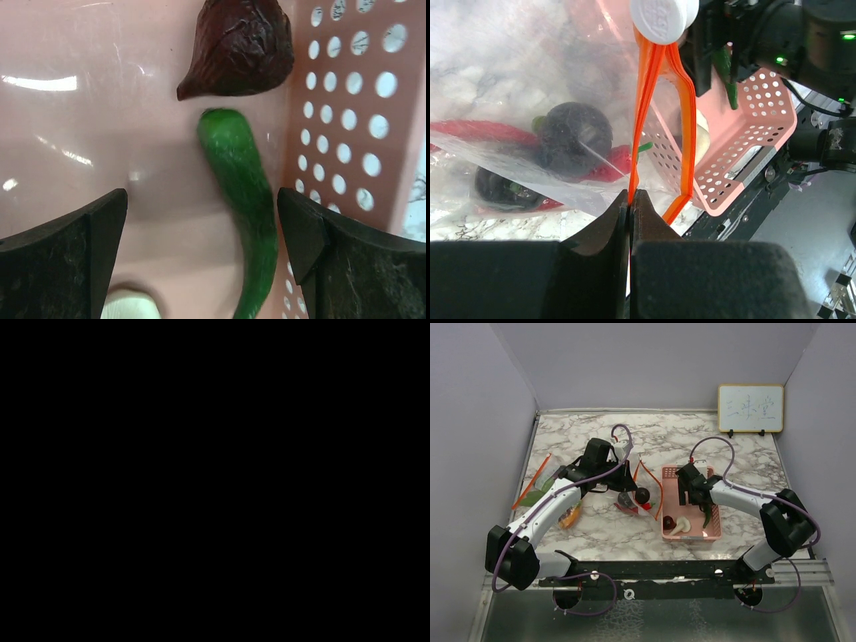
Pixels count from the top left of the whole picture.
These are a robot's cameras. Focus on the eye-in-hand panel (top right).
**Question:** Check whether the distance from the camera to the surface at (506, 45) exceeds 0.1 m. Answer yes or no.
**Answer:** Yes.

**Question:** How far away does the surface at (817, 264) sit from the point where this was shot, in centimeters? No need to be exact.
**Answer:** ~63 cm.

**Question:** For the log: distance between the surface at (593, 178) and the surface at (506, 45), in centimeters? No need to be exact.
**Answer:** ~16 cm.

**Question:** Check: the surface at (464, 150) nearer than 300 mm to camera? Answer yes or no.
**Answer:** Yes.

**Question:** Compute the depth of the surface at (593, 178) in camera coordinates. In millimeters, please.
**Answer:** ~288 mm.

